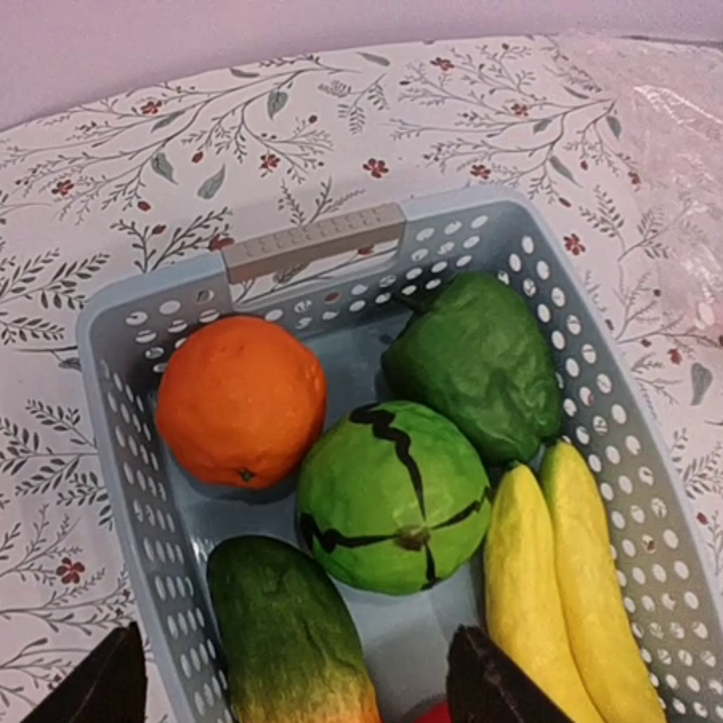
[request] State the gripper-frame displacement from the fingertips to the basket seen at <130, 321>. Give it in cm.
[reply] left: 6.9 centimeters / up: 1.4 centimeters / forward: 14.7 centimeters
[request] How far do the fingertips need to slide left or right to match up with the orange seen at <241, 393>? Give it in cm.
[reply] left: 2.2 centimeters
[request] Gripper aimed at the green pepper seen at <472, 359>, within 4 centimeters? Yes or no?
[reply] no
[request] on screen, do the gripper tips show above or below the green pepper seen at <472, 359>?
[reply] below
